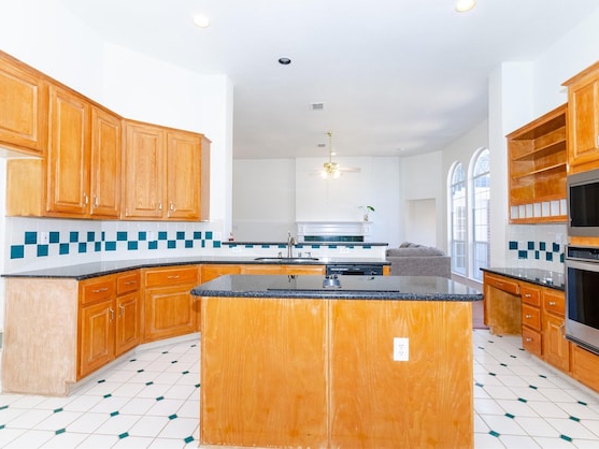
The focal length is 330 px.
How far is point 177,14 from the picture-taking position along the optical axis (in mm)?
3071

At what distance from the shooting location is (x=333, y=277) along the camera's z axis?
223 centimetres

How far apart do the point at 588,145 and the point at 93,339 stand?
412cm

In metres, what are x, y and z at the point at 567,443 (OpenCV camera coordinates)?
(1.58, 1.29, 1.94)

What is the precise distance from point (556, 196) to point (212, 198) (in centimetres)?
381

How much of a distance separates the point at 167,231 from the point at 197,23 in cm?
233

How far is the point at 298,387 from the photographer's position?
5.88ft

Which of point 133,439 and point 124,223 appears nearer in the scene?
point 133,439

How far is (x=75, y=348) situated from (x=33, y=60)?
93.3 inches

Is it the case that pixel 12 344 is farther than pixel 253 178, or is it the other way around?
pixel 253 178

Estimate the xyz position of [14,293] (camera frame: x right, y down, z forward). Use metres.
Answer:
(-2.19, 0.53, 2.49)

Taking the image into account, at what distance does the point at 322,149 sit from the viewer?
27.3 ft

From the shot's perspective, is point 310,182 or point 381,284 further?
point 310,182

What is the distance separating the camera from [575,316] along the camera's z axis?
8.09 feet

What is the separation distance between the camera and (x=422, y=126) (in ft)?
21.1

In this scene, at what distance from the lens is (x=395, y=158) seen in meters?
9.10

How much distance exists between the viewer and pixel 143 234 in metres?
3.90

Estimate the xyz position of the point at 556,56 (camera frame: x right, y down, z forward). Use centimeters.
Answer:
(274, -180, 351)

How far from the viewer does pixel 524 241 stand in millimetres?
3880

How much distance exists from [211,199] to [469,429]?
3.57 meters

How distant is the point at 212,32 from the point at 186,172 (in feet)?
4.95

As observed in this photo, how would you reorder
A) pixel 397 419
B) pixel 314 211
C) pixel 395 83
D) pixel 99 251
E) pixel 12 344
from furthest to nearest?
pixel 314 211 > pixel 395 83 > pixel 99 251 > pixel 12 344 > pixel 397 419

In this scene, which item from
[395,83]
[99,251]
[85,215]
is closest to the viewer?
[85,215]
